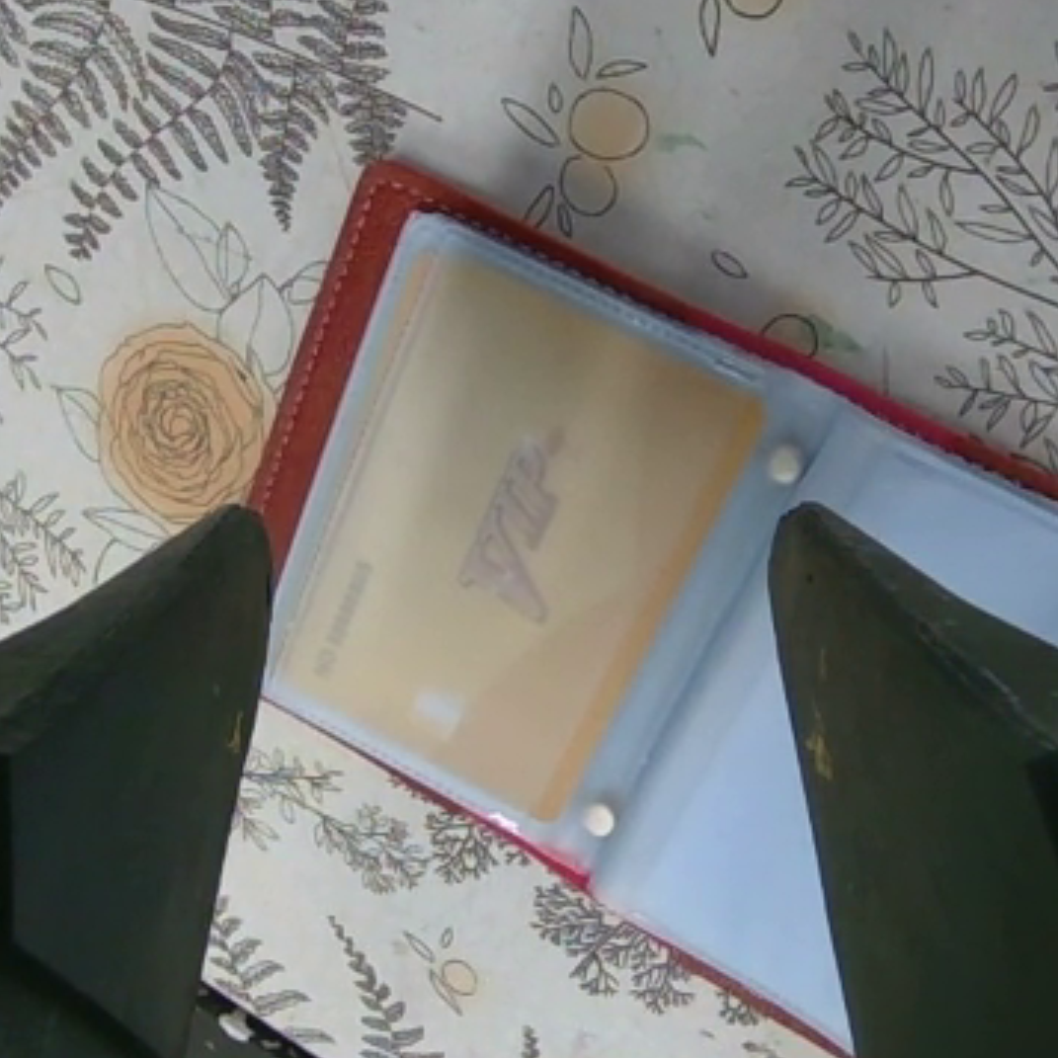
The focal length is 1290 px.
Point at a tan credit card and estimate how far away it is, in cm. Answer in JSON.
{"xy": [552, 448], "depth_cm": 20.1}
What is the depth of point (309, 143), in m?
0.216
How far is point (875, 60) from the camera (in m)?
0.182
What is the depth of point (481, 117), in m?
0.205
